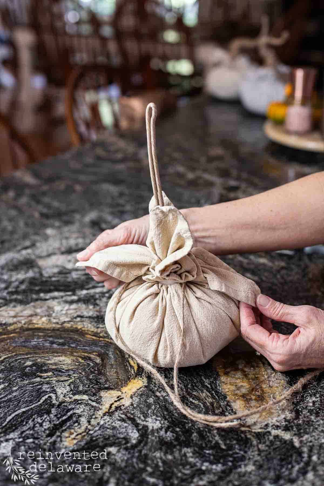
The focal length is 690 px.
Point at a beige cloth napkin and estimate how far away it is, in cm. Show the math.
Pixel: (172, 293)
Edges: (134, 245), (216, 353)
Apparent span = sqrt((216 - 134)^2 + (353 - 245)^2) = 136 px
Real span: about 18.2 cm
Distance from the camera = focal length * real span / apparent span = 690 * 18.2 / 136 = 92.3 cm
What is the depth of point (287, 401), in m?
0.91
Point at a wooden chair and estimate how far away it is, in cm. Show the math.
Pixel: (108, 102)
Edges: (65, 107), (175, 96)
Apparent span = sqrt((175 - 65)^2 + (107 - 96)^2) = 111 px
Real span: about 38.8 cm
Distance from the camera = focal length * real span / apparent span = 690 * 38.8 / 111 = 241.2 cm
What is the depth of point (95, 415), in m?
0.90
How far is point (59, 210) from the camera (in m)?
1.50
